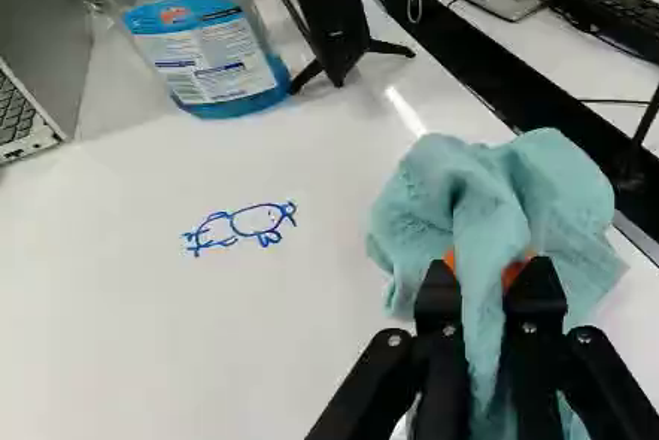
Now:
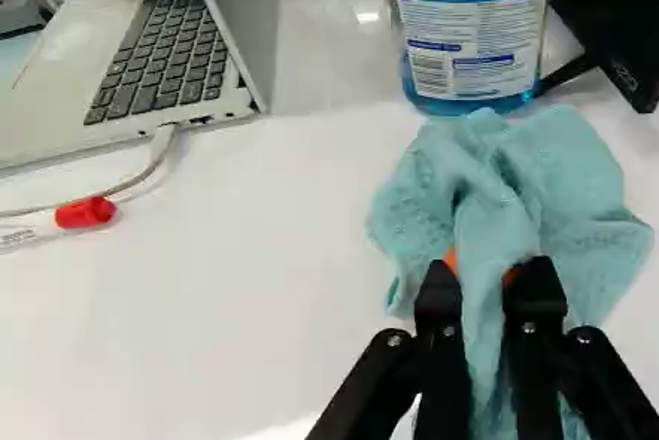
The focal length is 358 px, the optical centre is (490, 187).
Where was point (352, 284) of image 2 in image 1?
[122, 234]
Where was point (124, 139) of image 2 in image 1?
out of view
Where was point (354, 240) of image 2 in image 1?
[127, 209]
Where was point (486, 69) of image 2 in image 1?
[222, 75]
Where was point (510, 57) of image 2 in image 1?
[240, 64]
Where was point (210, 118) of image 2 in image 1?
[22, 151]
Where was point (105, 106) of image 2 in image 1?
out of view
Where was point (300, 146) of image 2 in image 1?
[93, 158]
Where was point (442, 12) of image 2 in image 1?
[167, 40]
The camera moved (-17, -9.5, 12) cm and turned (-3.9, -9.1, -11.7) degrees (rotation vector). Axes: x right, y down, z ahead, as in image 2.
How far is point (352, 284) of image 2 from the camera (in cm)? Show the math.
In image 1: (122, 234)
Lens distortion: too large to triangulate
Depth by eye: about 20.7 cm
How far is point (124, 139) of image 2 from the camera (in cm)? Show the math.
In image 1: out of view, so can't triangulate
Depth by eye: about 26.0 cm
